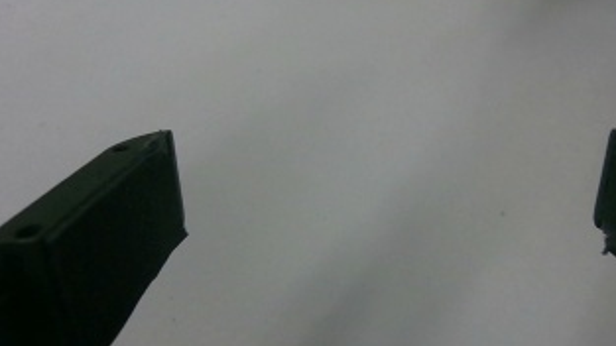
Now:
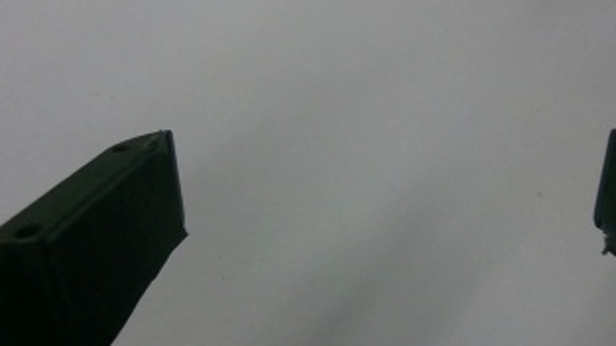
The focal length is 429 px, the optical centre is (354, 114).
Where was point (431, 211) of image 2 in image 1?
[394, 238]
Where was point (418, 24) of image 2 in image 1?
[380, 37]
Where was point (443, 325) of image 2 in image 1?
out of view
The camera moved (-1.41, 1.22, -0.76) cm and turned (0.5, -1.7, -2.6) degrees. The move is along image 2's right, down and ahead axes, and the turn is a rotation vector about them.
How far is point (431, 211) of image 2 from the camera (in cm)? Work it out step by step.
Match in image 1: (394, 238)
Lens distortion: small
Corrected for the turn = (394, 238) rotated by (-0.5, 1.7, 2.6) degrees = (401, 244)
Disparity in y = 244 − 211 = 33 px
Pixels from centre = 244 − 114 = 130 px
Depth = (focal length × move down − pixels from centre × move ahead) / disparity = (429 × 1.22 − 130 × (-0.76)) / 33 = (523.38 − (-98.8)) / 33 = 622.18 / 33 = 18.9 cm
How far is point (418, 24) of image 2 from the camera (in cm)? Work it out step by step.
Match in image 1: (380, 37)
Lens distortion: small
Corrected for the turn = (380, 37) rotated by (-0.5, 1.7, 2.6) degrees = (396, 42)
Disparity in x = 396 − 418 = -22 px
Pixels from centre = 396 − 354 = 42 px
Depth = (focal length × move right − pixels from centre × move ahead) / disparity = (429 × (-1.41) − 42 × (-0.76)) / (-22) = (-604.89 − (-31.92)) / (-22) = -572.97 / (-22) = 26.0 cm
